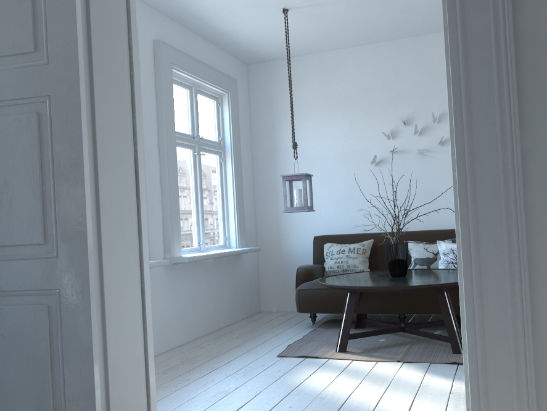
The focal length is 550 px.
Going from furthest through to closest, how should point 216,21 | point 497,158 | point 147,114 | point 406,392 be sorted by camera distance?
point 216,21 → point 147,114 → point 406,392 → point 497,158

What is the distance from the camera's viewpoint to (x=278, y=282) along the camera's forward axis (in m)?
6.10

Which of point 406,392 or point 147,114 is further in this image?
point 147,114

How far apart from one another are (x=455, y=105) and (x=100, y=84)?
1.33m

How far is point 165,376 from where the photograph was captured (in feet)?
11.9

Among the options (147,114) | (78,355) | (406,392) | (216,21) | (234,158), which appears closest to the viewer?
(78,355)

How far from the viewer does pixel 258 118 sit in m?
6.22

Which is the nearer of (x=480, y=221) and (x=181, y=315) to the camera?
(x=480, y=221)

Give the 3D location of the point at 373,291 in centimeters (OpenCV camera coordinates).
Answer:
(70, 60, 380)

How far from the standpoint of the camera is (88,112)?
2.09 m

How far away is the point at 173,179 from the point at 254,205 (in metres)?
1.77

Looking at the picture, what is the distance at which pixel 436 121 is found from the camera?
544 centimetres

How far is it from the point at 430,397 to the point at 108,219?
192cm

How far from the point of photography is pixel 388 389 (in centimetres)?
305

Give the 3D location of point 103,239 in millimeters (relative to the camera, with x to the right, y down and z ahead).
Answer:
(-646, 130, 2094)

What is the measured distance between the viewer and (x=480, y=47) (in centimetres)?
154

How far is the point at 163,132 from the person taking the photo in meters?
4.51

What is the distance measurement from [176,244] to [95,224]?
8.14 ft

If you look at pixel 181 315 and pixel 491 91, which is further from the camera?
pixel 181 315

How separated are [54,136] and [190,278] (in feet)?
9.60

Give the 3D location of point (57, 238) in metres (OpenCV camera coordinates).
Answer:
(-0.80, 0.12, 2.04)

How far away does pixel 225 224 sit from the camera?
5.62 meters

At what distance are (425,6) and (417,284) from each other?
2.54m
